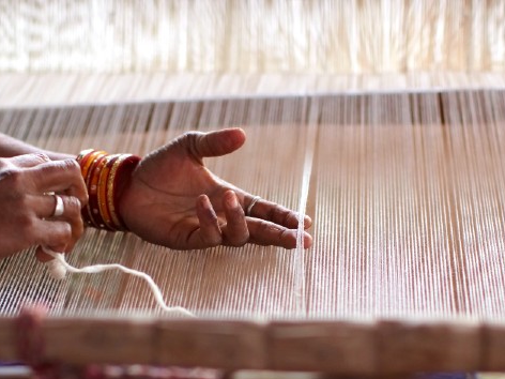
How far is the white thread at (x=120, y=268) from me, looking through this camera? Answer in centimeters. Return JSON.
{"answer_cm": 159}
